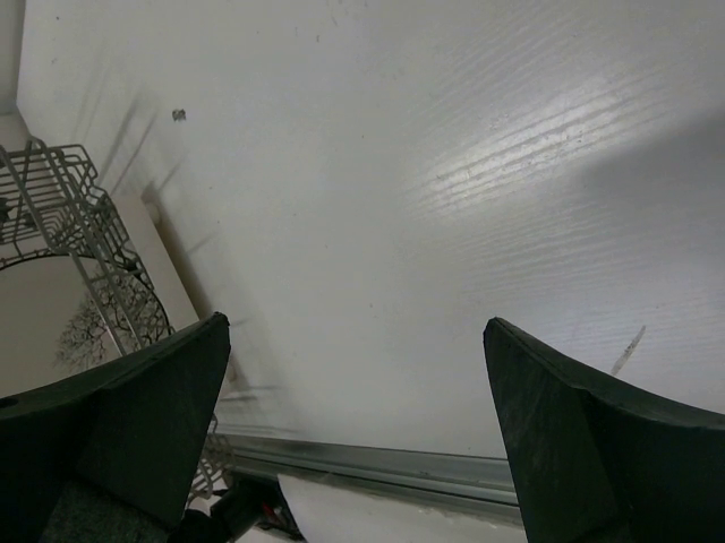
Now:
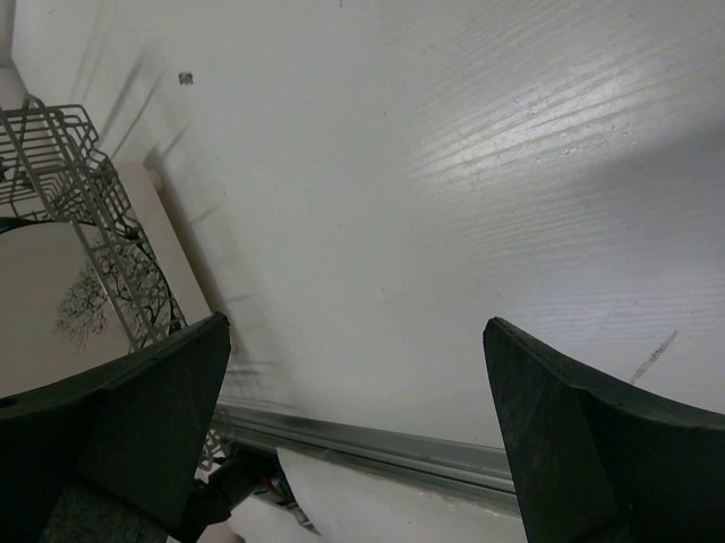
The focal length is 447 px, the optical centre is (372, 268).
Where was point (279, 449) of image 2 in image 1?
[280, 476]
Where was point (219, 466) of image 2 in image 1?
[220, 498]
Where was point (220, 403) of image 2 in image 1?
[220, 430]
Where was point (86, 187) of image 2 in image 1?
[86, 222]
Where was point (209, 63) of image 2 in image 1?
[200, 100]
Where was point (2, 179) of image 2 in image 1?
[6, 219]
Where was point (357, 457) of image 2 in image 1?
[357, 478]
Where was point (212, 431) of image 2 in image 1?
[211, 460]
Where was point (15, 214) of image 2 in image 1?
[18, 253]
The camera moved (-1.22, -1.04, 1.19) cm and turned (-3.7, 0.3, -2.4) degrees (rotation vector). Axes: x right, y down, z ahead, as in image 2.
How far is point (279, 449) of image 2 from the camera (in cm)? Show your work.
Match in image 1: (280, 476)
Lens distortion: small
Corrected for the turn = (280, 476) rotated by (3.7, -0.3, 2.4) degrees = (272, 438)
Parallax in y = 438 - 449 = -11 px
Pixels from centre = 438 - 268 = 170 px
Depth = (focal length * move down - pixels from centre * move ahead) / parallax = (447 * (-1.04) - 170 * 1.19) / (-11) = (-464.88 - 202.3) / (-11) = -667.18 / (-11) = 60.7 cm
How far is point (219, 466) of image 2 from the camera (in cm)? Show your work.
Match in image 1: (220, 498)
Lens distortion: small
Corrected for the turn = (220, 498) rotated by (3.7, -0.3, 2.4) degrees = (213, 457)
Parallax in y = 457 - 466 = -9 px, too small to triangulate
Estimated depth ~ 68.6 cm
